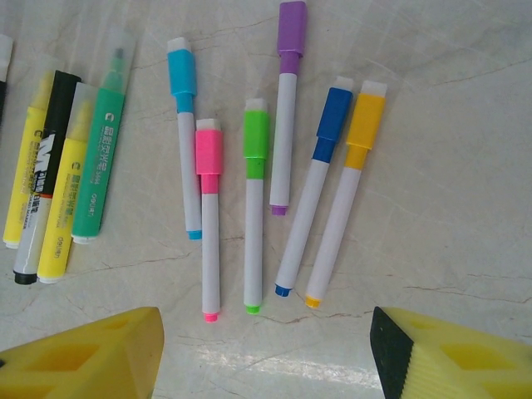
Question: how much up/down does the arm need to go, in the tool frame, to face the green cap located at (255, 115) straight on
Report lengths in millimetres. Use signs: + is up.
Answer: 38

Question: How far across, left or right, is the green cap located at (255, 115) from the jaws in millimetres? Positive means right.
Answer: -5

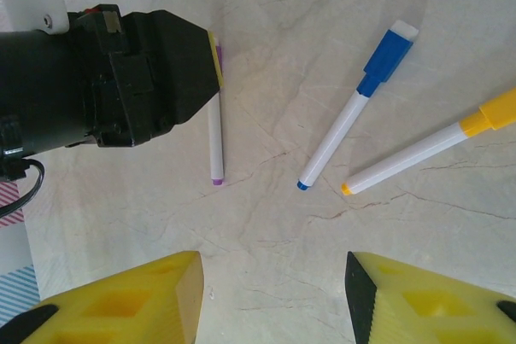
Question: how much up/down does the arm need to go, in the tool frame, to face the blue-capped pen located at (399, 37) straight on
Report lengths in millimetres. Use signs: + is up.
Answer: 46

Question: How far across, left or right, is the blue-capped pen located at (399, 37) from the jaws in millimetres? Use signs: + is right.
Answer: 63

